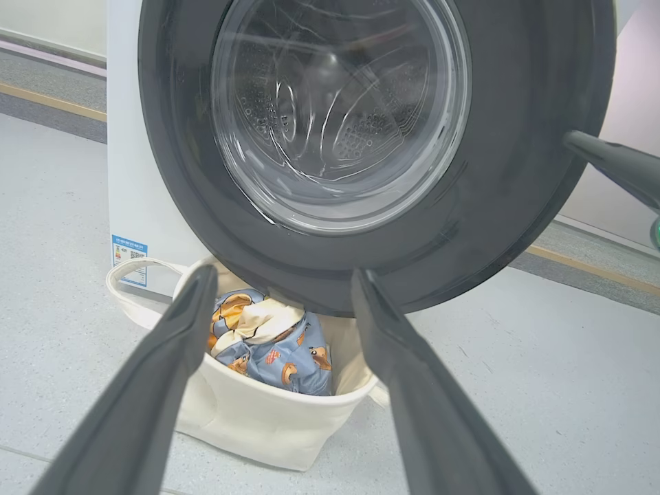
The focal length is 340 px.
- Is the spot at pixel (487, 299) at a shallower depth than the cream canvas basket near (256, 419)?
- no
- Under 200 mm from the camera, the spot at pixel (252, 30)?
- no
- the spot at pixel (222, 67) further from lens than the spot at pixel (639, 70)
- no
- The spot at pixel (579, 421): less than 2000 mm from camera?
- yes
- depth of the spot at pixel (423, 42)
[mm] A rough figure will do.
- 417 mm
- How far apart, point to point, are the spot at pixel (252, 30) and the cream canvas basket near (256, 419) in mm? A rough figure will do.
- 507 mm
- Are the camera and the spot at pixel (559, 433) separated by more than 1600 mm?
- no
